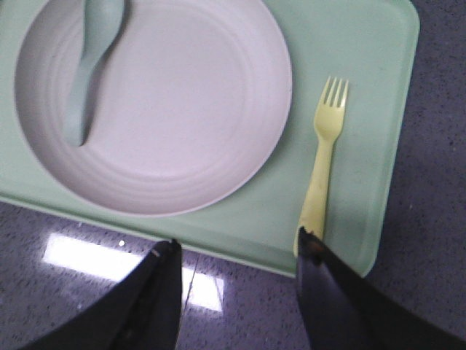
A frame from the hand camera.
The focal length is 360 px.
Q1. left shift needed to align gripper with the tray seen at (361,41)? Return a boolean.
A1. false

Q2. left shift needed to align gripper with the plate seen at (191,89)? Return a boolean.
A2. true

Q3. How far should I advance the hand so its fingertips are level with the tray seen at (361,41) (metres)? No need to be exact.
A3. 0.25 metres from the fingertips.

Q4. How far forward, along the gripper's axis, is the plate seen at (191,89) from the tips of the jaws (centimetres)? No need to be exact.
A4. Around 22 centimetres to go.

